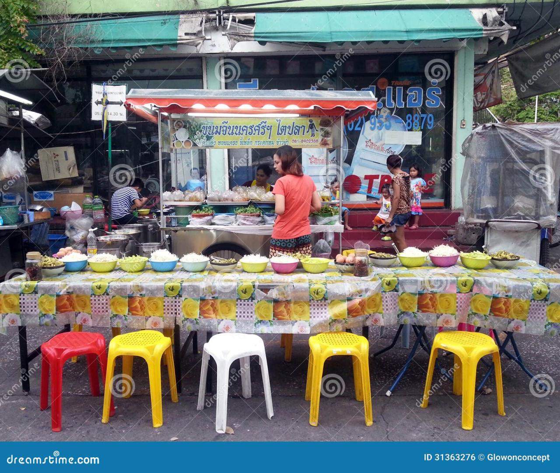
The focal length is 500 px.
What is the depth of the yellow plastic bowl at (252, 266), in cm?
419.9
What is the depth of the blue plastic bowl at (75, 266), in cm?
429.3
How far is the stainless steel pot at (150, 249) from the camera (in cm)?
619.9
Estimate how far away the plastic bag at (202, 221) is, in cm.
667.2
